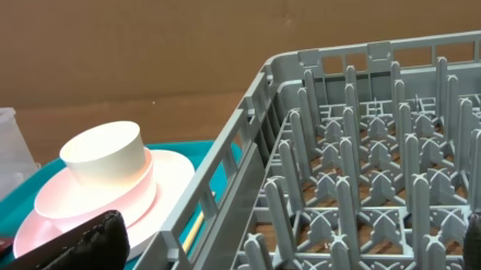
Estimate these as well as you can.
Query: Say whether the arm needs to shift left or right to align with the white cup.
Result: left
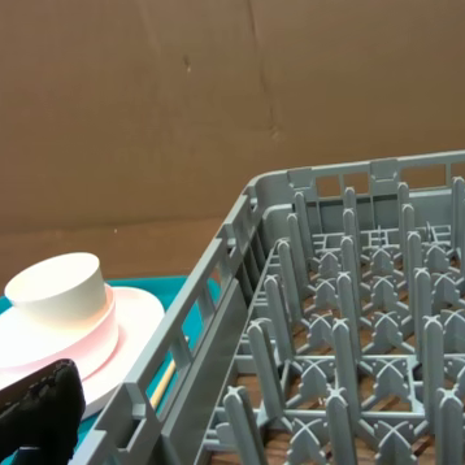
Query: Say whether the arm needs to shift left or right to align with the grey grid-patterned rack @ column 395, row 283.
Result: right
